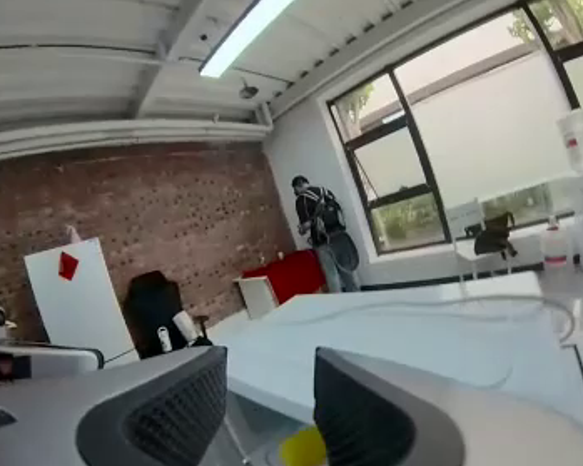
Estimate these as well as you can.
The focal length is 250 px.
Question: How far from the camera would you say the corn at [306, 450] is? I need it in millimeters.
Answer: 340 millimeters

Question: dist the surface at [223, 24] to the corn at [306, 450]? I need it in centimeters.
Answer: 255.9 centimeters

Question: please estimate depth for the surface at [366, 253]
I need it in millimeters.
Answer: 3248 millimeters

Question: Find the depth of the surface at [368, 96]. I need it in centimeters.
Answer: 295.6 centimeters

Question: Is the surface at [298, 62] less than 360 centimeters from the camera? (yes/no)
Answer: yes

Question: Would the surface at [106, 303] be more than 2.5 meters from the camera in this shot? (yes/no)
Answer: no

